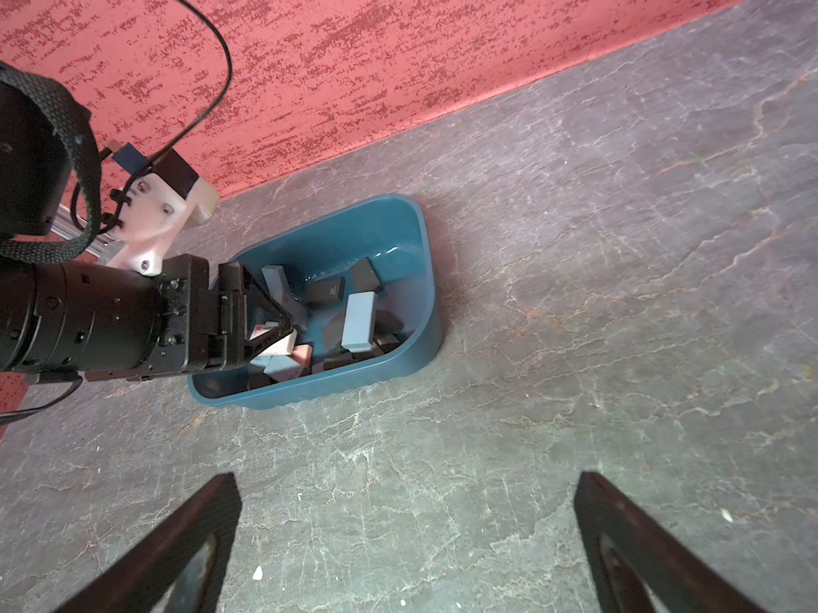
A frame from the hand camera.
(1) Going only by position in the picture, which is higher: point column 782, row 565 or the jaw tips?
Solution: the jaw tips
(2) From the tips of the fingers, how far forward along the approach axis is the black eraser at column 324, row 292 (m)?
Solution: 0.28m
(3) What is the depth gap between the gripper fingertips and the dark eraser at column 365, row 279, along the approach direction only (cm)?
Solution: 27cm
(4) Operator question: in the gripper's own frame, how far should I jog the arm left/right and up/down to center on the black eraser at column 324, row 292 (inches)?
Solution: left: 4in, down: 3in
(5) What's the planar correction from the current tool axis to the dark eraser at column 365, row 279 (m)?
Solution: left: 0.05m, down: 0.06m
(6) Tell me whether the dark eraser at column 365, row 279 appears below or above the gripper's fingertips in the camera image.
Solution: above
